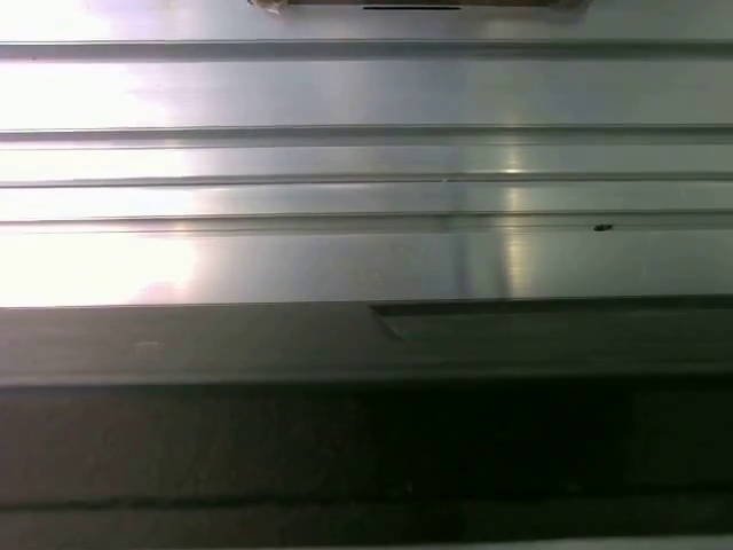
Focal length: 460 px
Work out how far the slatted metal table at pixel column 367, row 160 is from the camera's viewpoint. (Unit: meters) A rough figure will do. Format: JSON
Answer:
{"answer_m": 0.21}
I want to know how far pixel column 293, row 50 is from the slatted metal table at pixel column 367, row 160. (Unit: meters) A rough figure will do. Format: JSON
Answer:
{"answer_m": 0.06}
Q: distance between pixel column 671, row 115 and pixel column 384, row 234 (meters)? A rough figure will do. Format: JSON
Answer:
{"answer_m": 0.15}
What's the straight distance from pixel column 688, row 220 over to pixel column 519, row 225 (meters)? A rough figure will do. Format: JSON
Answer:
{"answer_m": 0.08}
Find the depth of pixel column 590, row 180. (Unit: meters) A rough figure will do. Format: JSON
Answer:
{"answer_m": 0.21}
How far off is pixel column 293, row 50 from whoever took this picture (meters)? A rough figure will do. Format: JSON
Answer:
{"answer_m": 0.21}
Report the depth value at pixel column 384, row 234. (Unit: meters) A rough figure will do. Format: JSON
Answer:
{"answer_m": 0.22}
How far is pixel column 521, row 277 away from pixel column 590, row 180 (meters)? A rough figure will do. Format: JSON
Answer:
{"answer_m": 0.06}
